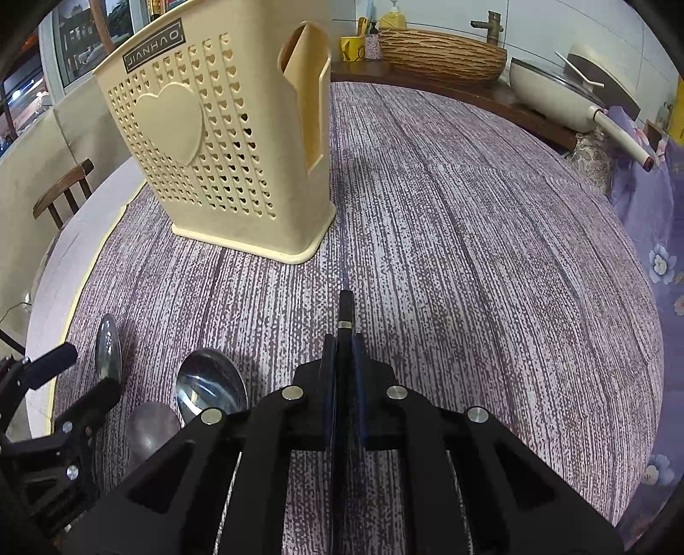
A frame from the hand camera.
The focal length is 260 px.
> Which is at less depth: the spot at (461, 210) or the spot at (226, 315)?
the spot at (226, 315)
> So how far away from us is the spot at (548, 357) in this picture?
11.6 cm
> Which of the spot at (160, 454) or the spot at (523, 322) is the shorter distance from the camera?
the spot at (160, 454)
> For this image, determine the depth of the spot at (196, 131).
9.6 cm
